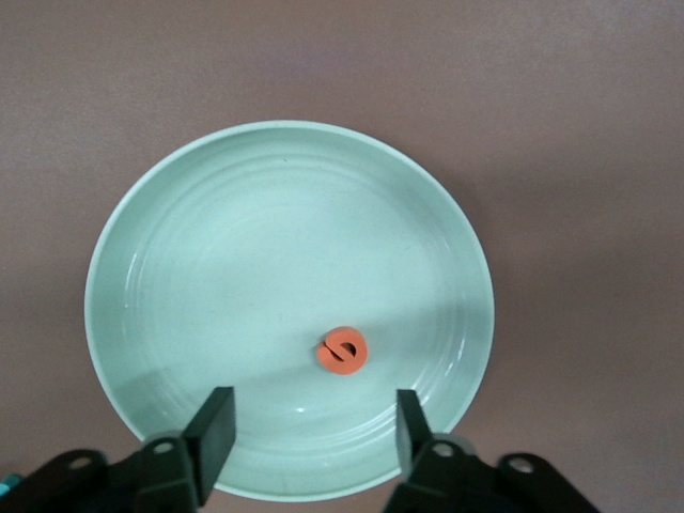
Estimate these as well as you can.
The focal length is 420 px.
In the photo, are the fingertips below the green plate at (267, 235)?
yes

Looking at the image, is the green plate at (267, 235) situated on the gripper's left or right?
left

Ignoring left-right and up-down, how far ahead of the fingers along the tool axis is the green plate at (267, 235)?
5.7 centimeters

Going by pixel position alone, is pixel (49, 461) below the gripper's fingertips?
yes

